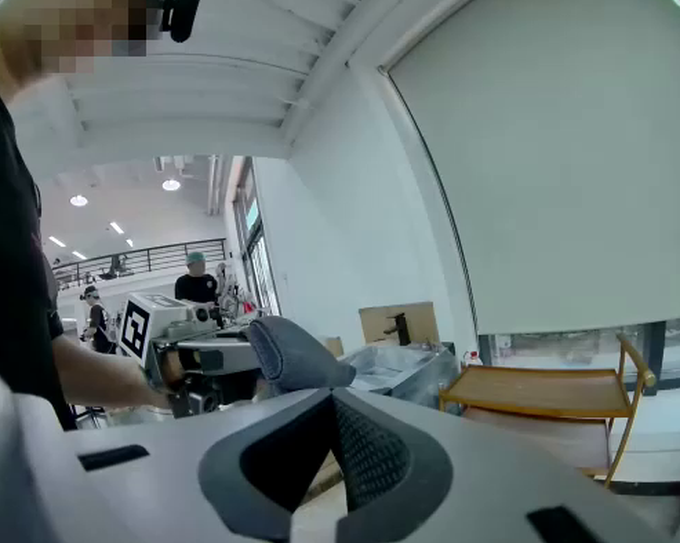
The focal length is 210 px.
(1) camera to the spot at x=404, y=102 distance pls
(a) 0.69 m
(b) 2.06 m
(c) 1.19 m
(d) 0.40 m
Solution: (c)
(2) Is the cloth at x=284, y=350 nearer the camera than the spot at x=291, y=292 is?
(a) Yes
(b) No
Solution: (a)
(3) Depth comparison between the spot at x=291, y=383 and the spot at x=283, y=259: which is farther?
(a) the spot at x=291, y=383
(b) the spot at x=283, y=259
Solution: (b)
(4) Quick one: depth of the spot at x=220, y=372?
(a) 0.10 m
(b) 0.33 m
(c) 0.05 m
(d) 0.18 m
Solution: (d)
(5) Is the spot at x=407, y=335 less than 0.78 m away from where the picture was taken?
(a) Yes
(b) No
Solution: (b)
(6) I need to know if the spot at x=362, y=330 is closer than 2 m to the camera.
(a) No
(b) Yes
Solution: (b)
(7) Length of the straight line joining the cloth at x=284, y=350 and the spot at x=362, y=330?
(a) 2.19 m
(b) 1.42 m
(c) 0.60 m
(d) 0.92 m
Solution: (b)
